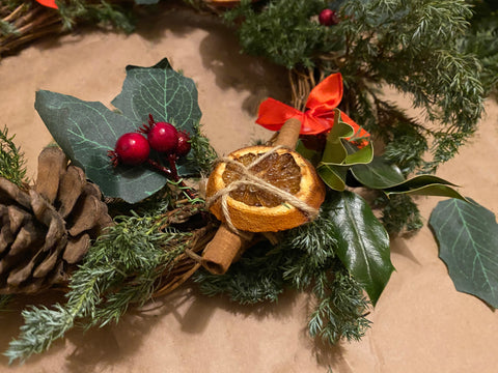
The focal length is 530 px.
Seen from the camera, the green holly leaf at pixel (109, 125) lies at a depth of 26.4 centimeters.
Of the two, the red ribbon bow at pixel (313, 111) and the green foliage sprig at pixel (107, 280), the one nearest the camera is the green foliage sprig.
Comparing the spot at (376, 132) with the dried orange slice at pixel (258, 197), the nearer to the camera is the dried orange slice at pixel (258, 197).
With the cinnamon stick at pixel (224, 234) set to zero depth, the spot at (328, 97) sits at 6.8 centimeters.
Relative to the camera, the spot at (130, 95) sits at a depth of 27.7 centimeters.
The straight-line distance between the dried orange slice at pixel (258, 197) and the spot at (328, 97) is 9.8 centimeters.
